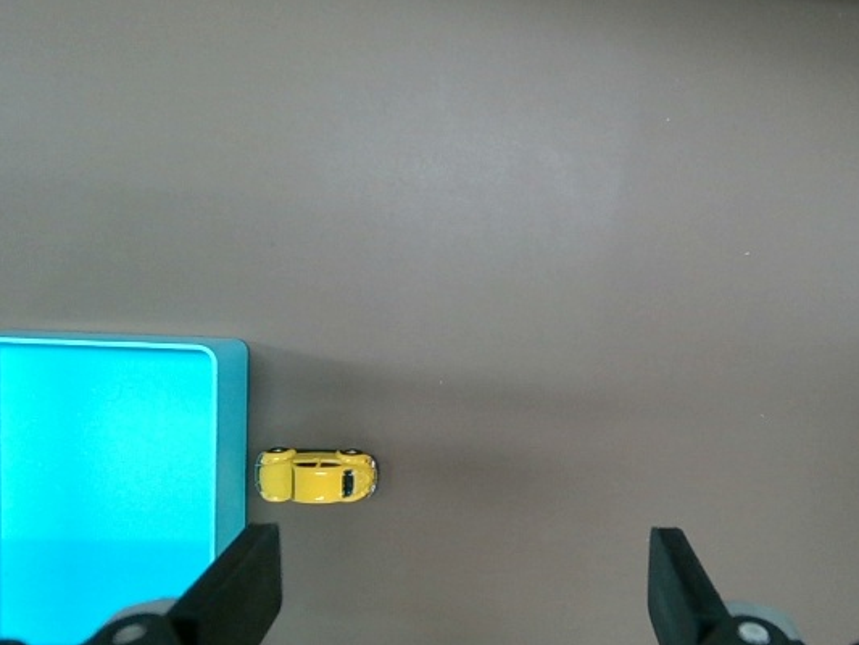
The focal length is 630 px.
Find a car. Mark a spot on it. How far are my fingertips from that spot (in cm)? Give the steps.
Where the fingertips would meet: at (468, 540), depth ≈ 16.4 cm
Car: at (316, 476), depth ≈ 57.8 cm
Ahead = object depth - fingertip depth = 57.8 - 16.4 = 41.4 cm
Right of the fingertips ≈ -16.7 cm
Down from the fingertips ≈ 9.8 cm
Total distance = √(ahead² + right² + down²) = √(41.4² + (-16.7)² + 9.8²) = 45.7 cm
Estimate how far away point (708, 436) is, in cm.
63.6
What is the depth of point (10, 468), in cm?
58.6
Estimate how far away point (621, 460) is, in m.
0.630
